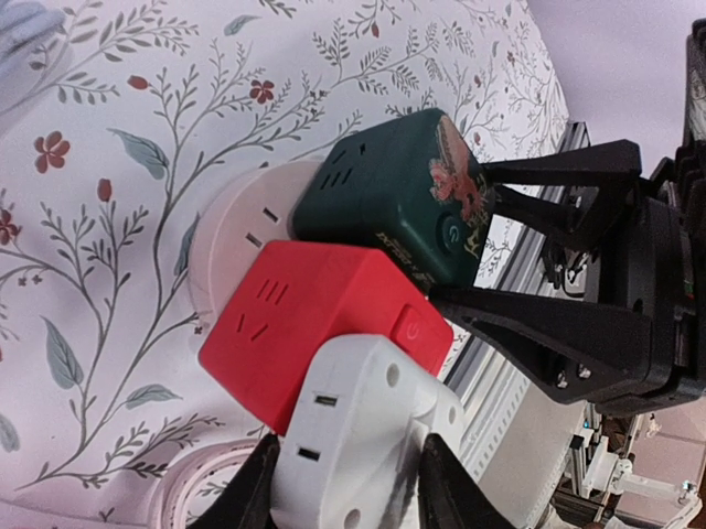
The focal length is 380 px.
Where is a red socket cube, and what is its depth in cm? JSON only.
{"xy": [320, 325], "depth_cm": 9.8}
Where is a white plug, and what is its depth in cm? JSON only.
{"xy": [353, 441], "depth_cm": 7.3}
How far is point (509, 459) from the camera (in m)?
0.39
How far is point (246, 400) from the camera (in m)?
0.10
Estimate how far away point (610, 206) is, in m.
0.13
